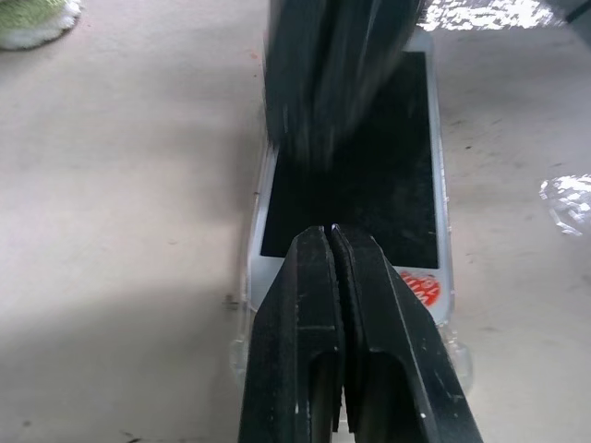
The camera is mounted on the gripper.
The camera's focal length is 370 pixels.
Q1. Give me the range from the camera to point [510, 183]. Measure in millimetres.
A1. 133 mm

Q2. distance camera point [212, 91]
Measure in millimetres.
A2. 157 mm

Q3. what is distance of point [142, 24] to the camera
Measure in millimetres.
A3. 186 mm

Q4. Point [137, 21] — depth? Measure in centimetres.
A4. 18.7 cm

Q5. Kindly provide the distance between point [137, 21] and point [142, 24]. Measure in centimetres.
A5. 0.4 cm

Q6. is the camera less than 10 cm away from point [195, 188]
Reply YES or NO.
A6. NO

